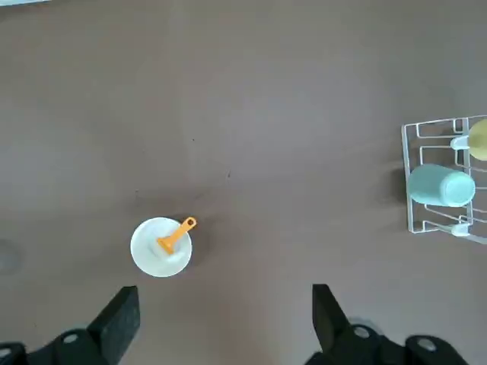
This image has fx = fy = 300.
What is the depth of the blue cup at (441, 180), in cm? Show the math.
Actual size ~ 6.9 cm
Edges: (438, 205), (444, 166)
Size in pixels = sqrt((444 - 438)**2 + (205 - 166)**2) = 39 px
Distance from the camera = focal length * actual size / size in pixels = 300 * 6.9 / 39 = 53.1 cm
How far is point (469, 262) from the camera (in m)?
0.640
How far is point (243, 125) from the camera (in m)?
0.599
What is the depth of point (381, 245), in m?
0.631
